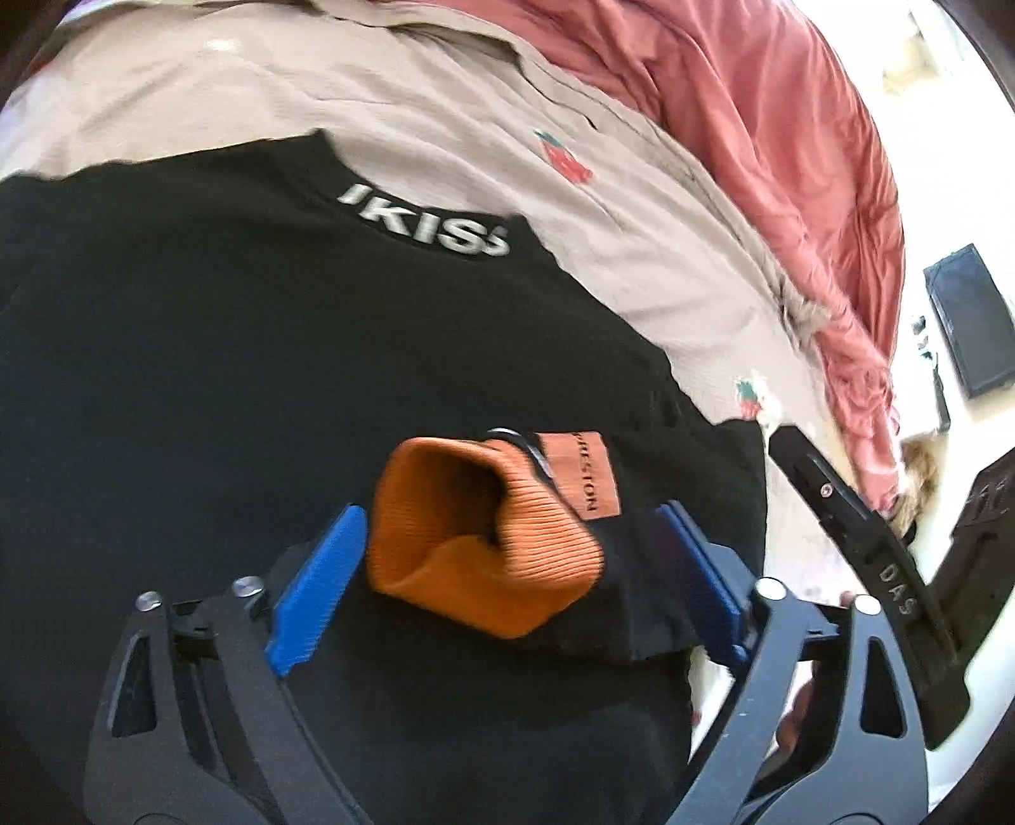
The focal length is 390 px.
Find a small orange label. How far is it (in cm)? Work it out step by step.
Position in the image: (576, 456)
Edges: (570, 433), (593, 519)
Span in the image = sqrt((593 - 570)^2 + (519 - 433)^2) = 89 px
Physical span: about 4.4 cm
Distance from the camera = focal length * physical span / span in the image = 390 * 4.4 / 89 = 19.3 cm
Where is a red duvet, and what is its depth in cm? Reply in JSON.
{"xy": [741, 113], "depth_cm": 37.3}
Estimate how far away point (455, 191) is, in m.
0.205
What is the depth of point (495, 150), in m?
0.231
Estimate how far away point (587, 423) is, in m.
0.197
